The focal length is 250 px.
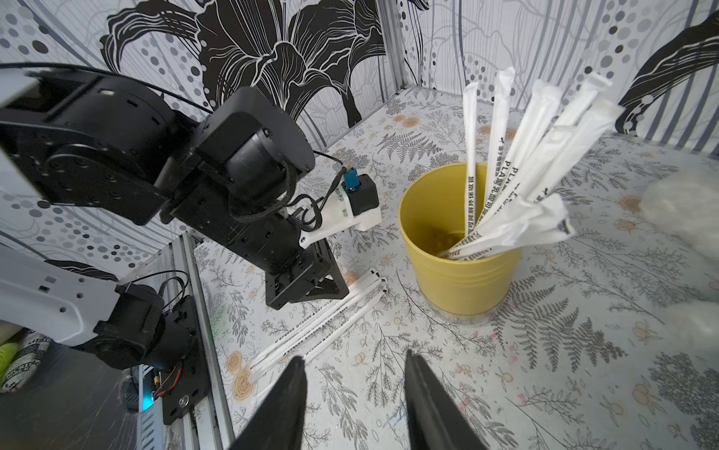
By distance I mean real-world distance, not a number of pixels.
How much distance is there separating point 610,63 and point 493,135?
35.5cm

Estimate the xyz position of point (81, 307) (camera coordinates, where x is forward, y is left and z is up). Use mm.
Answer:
(290, 317, -88)

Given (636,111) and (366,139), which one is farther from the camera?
(366,139)

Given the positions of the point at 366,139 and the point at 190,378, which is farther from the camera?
the point at 366,139

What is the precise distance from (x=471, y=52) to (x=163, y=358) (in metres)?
0.80

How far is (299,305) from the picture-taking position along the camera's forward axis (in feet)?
1.36

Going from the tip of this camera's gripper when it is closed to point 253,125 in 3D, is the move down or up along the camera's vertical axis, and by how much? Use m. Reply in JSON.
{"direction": "up", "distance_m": 0.113}

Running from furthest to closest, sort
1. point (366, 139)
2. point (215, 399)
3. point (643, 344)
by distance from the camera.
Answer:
1. point (366, 139)
2. point (215, 399)
3. point (643, 344)

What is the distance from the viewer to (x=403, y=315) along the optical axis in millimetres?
350

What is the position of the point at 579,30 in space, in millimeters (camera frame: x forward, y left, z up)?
(404, -359, 292)

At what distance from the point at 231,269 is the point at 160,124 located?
0.39 m

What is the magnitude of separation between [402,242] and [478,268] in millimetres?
215

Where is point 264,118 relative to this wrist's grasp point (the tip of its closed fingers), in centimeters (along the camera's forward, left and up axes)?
(7.7, 6.3, 11.9)

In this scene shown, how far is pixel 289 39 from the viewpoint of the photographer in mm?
575

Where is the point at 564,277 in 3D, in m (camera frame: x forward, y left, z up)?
(0.314, -0.260, -0.061)

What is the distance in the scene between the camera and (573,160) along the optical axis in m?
0.17

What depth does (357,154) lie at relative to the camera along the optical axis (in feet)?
2.00

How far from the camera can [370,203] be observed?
0.840ft

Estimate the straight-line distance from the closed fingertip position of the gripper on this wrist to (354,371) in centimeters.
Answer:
26.5

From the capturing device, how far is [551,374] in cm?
26.5

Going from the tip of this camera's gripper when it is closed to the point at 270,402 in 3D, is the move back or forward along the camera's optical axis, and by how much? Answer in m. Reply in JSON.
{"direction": "back", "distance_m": 0.025}

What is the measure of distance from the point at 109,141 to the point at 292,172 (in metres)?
0.10

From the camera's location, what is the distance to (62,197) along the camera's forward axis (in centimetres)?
16.8

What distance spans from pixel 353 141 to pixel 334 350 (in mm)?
469

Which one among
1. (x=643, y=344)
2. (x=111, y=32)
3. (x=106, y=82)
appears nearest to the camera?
(x=106, y=82)

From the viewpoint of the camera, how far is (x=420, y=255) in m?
0.23

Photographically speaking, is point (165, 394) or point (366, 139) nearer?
point (165, 394)
